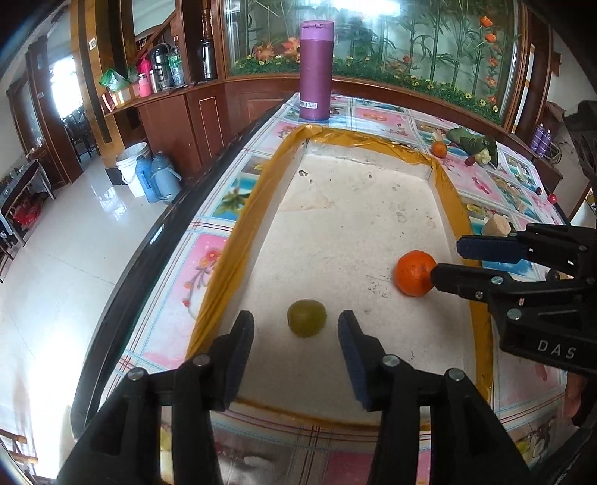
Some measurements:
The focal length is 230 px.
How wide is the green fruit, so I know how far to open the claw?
Side to side, the width of the green fruit is about 2.6 cm.
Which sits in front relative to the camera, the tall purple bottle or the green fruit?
Between the tall purple bottle and the green fruit, the lens is nearest to the green fruit.
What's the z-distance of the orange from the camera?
The camera depth at the orange is 14.7 cm.
